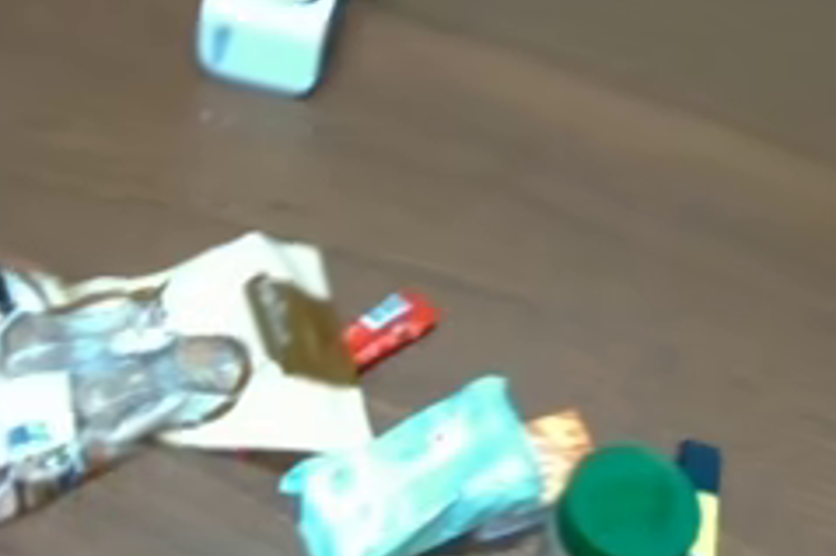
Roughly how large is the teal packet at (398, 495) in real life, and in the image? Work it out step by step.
Real span ≈ 12.7 cm
Opposite edges: (301, 541), (526, 435)
Apparent span = √((526 − 301)² + (541 − 435)²) = 249 px
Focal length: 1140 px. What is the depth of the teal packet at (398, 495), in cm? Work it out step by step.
Depth = focal length × real span / apparent span = 1140 × 12.7 / 249 = 58.1 cm
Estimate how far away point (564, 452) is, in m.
0.611
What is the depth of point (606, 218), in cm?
79.4
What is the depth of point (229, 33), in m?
0.809
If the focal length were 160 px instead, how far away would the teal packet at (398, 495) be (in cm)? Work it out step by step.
Depth = focal length × real span / apparent span = 160 × 12.7 / 249 = 8.2 cm
